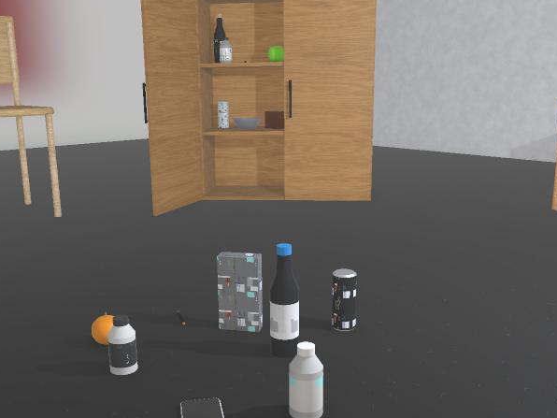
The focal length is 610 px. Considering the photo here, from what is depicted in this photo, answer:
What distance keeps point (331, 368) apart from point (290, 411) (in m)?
0.188

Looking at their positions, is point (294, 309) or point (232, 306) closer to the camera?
point (294, 309)

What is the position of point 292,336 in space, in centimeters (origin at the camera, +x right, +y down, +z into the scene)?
(2.8, 26.0, 123.5)

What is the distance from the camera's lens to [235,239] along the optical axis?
2171 millimetres

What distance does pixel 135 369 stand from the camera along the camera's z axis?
3.888 ft

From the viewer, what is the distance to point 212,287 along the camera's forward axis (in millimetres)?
1668

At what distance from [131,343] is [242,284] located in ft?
0.960

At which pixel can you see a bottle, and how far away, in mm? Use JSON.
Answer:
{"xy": [306, 383], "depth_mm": 994}

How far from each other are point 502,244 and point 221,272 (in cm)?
114.5

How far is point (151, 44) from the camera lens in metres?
2.447

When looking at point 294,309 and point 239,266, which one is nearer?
point 294,309

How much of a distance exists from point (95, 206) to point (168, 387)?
1821 millimetres

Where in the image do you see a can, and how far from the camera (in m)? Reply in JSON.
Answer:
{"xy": [344, 300], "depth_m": 1.351}

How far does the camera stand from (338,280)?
1346mm

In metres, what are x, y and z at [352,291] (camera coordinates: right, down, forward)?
(0.165, 0.183, 1.352)

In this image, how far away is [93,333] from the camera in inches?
50.54

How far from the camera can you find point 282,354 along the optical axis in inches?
48.81

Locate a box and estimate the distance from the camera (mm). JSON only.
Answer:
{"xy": [240, 291], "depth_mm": 1355}

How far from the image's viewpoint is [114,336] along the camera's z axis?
115.4cm
